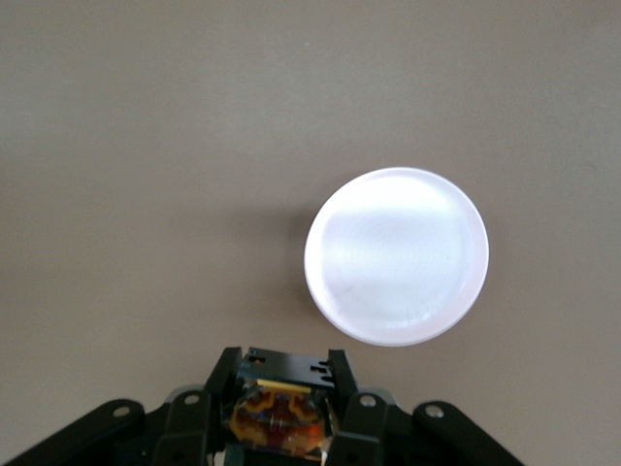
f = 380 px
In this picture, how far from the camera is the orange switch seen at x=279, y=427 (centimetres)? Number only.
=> 12.7
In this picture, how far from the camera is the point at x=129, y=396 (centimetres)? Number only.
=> 44.0
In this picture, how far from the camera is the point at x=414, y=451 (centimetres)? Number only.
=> 10.3
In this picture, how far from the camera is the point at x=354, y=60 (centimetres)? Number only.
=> 36.1
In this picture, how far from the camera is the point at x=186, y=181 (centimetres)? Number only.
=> 38.8
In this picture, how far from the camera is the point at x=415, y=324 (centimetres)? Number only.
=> 40.5
